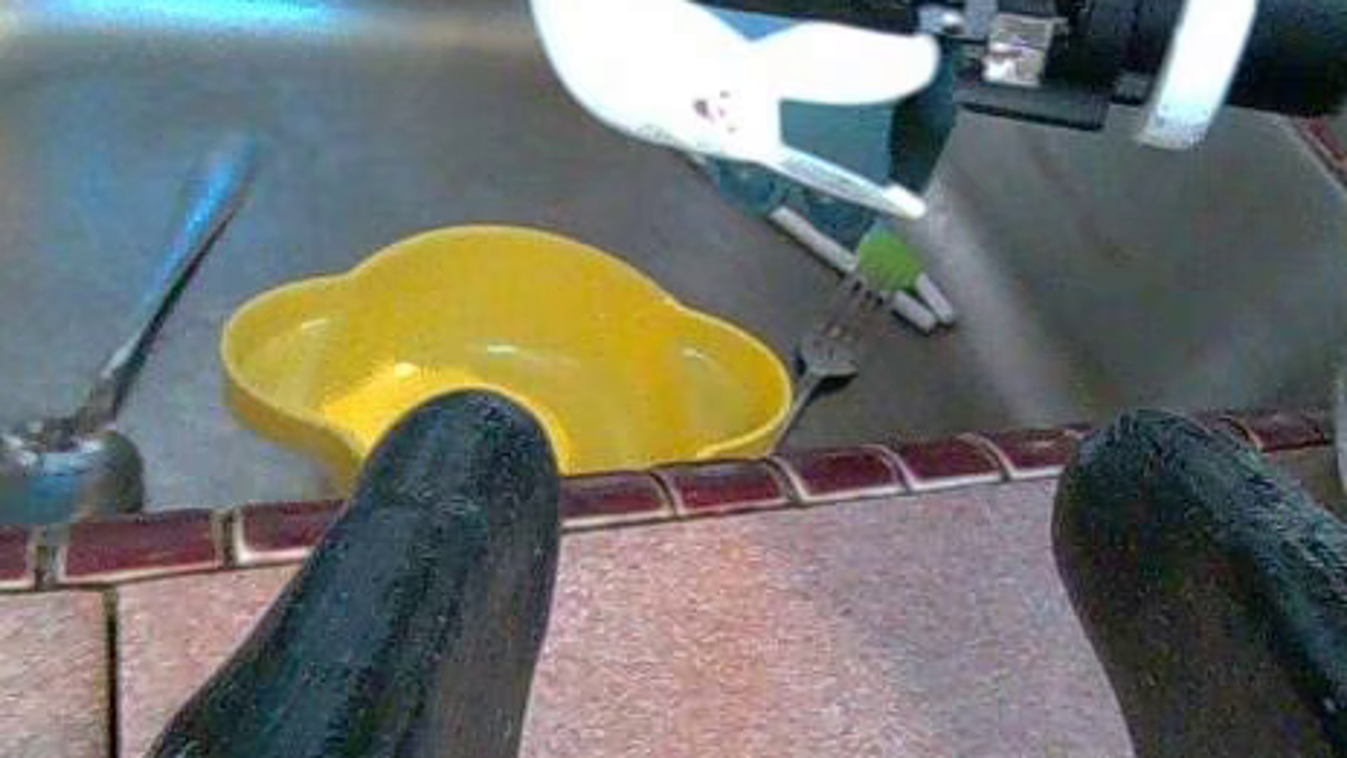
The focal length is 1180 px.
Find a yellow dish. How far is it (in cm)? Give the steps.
Location: (503, 341)
Endpoints: (226, 368), (756, 335)
Apparent size = √((756 - 226)² + (368 - 335)²) = 531 px
Actual size ≈ 14.1 cm
Depth = focal length · actual size / apparent size = 1180 · 14.1 / 531 = 31.3 cm
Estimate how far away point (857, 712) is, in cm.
15.8
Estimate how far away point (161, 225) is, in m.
0.369
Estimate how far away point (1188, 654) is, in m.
0.084
